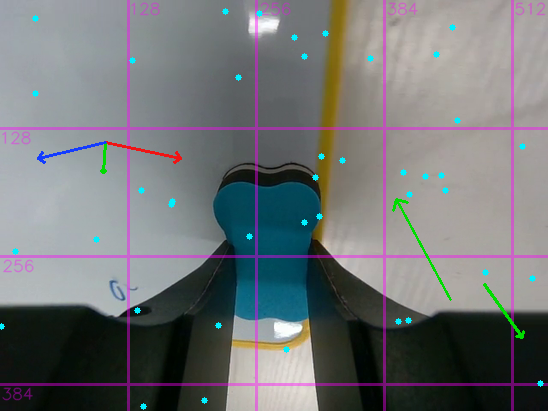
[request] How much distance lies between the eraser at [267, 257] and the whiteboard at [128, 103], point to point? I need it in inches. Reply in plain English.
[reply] My estimate is 3.2 inches.
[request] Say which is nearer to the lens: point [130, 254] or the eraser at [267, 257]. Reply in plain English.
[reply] The eraser at [267, 257], I think.
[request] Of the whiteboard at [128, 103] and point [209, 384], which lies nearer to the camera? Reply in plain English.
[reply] That would be point [209, 384].
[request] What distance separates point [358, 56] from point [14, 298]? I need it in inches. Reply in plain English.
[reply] 8.8 inches
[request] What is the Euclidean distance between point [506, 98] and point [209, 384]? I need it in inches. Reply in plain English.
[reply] Close to 5.2 inches.
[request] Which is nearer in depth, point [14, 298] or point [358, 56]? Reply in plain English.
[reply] Point [358, 56], I think.
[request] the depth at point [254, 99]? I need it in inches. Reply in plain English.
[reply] 4.8 inches or so.
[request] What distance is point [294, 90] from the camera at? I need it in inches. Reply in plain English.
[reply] About 4.7 inches from the camera.
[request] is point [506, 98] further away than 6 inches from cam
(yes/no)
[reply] no
